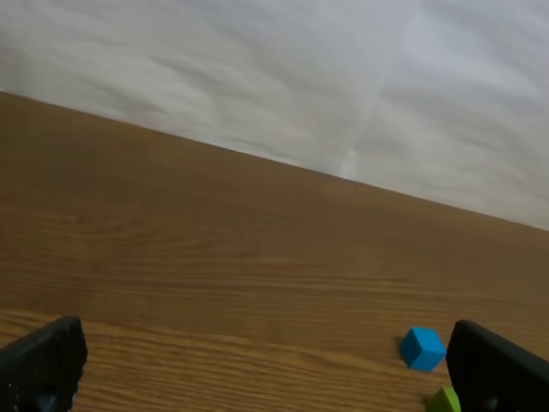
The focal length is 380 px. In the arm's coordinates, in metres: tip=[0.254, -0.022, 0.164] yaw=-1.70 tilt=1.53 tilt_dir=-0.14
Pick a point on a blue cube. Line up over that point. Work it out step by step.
Blue cube: at (423, 349)
Where the gripper would land: below the image
Gap right in the image ≈ 0.193 m
Gap up in the image ≈ 0.171 m
Image right, in the arm's axes = (cos(yaw), sin(yaw)) = (cos(-1.70), sin(-1.70)) = (-0.129, -0.992)
Image up, in the arm's axes = (-sin(yaw), cos(yaw)) = (0.992, -0.129)
Move = gap right × image right + gap up × image up = 0.193 × (-0.129, -0.992) + 0.171 × (0.992, -0.129) = (0.145, -0.214) m
Target = tip + move = (0.254, -0.022) + (0.145, -0.214) = (0.399, -0.236) m
Distance to move = √(0.145² + (-0.214)²) = 0.258 m
Lined up before the move (within 0.02 m)? 0.258 ≥ 0.02, so no
